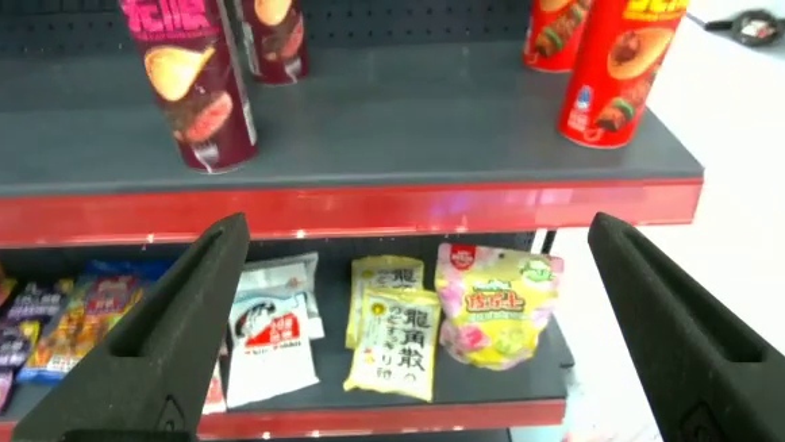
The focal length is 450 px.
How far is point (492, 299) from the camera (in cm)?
62.6
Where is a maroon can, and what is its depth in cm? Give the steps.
Position in the image: (201, 81)
Edge pixels: (154, 92), (234, 62)
Apparent span = √((234 - 154)² + (92 - 62)²) = 85 px
Real span ≈ 6.1 cm
Depth = focal length · real span / apparent span = 450 · 6.1 / 85 = 32.3 cm
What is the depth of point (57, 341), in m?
0.71
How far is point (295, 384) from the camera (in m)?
0.67
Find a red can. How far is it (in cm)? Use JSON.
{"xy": [622, 75], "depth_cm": 34.1}
